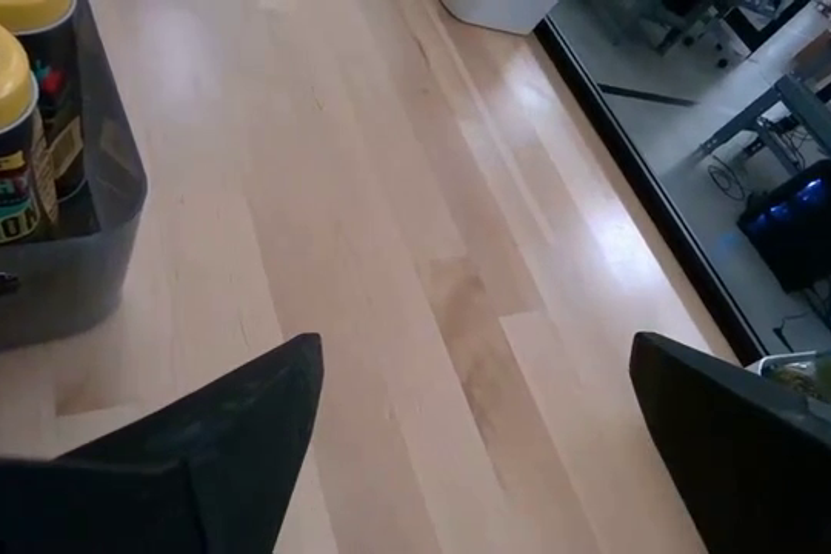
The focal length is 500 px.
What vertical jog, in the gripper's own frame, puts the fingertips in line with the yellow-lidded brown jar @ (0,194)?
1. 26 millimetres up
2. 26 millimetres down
1. 26 millimetres up
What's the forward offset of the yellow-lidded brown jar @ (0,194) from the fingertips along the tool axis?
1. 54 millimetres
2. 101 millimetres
1. 54 millimetres
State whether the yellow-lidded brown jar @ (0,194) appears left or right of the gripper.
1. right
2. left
2. left
